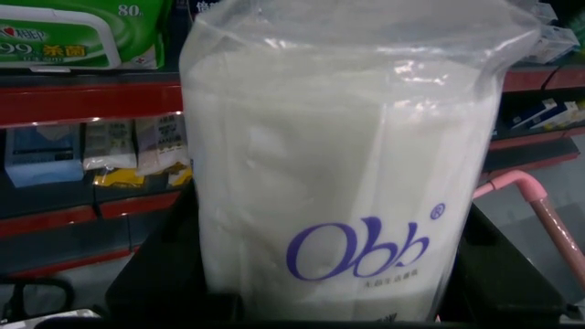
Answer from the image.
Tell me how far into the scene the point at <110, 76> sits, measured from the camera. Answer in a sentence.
The distance between the lens and the point at <110, 76> is 28.7 centimetres.
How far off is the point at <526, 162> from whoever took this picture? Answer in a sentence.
Seen from the camera, the point at <526, 162> lies at a depth of 160.8 centimetres.
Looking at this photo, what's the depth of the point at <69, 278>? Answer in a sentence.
The camera is separated from the point at <69, 278> by 95.7 centimetres.
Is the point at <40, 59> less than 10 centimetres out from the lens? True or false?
False.
